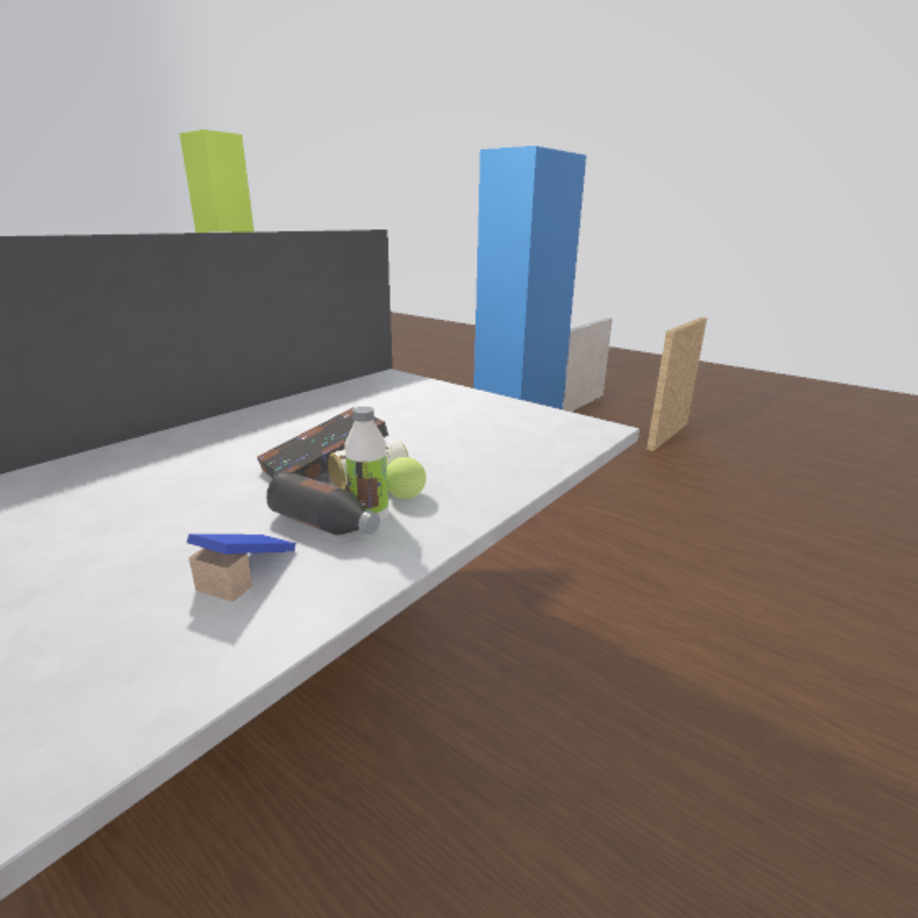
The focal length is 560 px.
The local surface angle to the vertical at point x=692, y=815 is 90 deg.
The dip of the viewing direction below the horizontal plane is 24 deg.
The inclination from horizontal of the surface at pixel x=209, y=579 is 90 deg.
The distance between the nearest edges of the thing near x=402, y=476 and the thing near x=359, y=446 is 13 mm.
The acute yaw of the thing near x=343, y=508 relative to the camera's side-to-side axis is 31 deg.
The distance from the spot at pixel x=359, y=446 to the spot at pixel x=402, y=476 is 103 mm.
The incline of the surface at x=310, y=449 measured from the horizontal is 14 deg.
